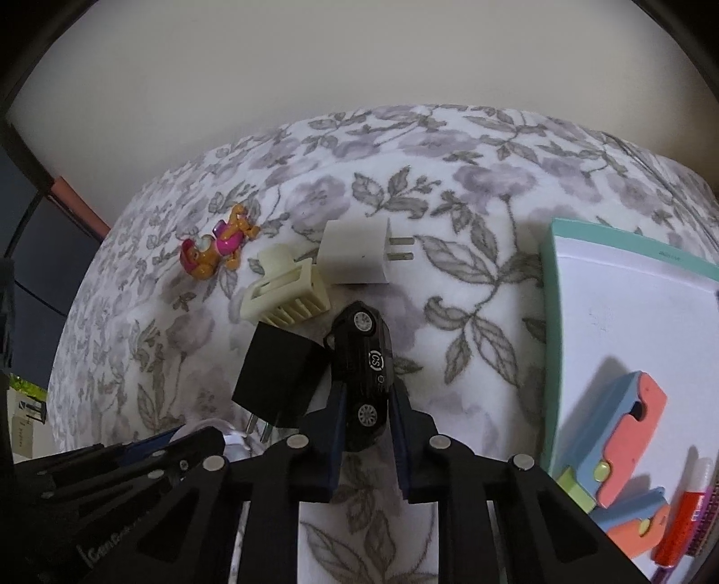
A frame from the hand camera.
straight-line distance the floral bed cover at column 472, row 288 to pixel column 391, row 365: 6.9 centimeters
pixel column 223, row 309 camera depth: 20.7 centimeters
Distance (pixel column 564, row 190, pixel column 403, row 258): 15.4 centimeters
